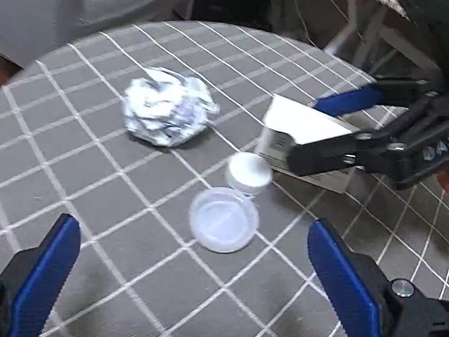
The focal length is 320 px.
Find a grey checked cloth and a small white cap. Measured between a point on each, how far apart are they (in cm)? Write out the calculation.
Grey checked cloth: at (142, 309), depth ≈ 14.0 cm
Small white cap: at (249, 174), depth ≈ 20.6 cm
Gap across the image ≈ 8.6 cm
Depth gap = 20.6 - 14.0 = 6.6 cm
Total distance = √(gap across the image² + depth gap²) = √(8.6² + 6.6²) = 10.8 cm
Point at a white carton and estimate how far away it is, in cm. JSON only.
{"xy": [304, 137], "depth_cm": 17.3}
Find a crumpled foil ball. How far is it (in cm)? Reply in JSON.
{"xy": [168, 113], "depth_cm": 20.2}
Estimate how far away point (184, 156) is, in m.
0.221
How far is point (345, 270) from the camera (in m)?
0.082
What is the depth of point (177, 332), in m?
0.134
